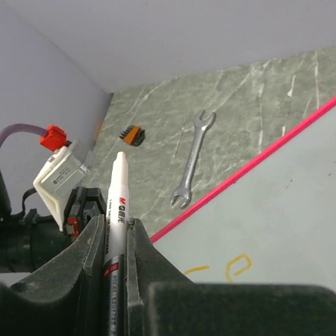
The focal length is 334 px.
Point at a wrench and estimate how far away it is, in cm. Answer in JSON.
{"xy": [190, 162], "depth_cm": 69.4}
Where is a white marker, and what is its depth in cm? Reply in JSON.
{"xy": [118, 184], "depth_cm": 15.9}
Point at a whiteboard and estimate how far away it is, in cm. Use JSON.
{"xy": [328, 192], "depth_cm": 31.6}
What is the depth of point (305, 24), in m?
0.581
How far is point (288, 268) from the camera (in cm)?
34.8
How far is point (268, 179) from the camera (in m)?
0.316
